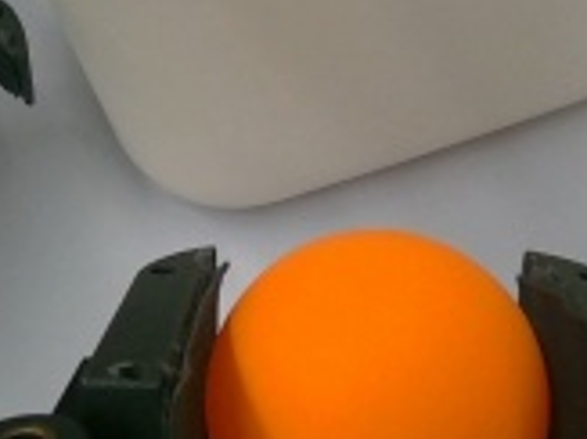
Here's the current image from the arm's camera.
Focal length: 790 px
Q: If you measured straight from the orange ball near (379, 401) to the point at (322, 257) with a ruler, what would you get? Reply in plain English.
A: ~18 millimeters
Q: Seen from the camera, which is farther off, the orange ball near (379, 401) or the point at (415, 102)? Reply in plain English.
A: That's the point at (415, 102).
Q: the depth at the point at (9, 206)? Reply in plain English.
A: About 221 millimeters.
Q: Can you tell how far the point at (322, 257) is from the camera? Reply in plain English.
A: I'd estimate 87 millimeters.
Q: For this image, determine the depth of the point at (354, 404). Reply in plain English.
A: About 76 millimeters.
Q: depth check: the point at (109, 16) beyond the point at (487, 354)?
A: yes
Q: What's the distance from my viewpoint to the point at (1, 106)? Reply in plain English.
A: About 240 millimeters from the camera.
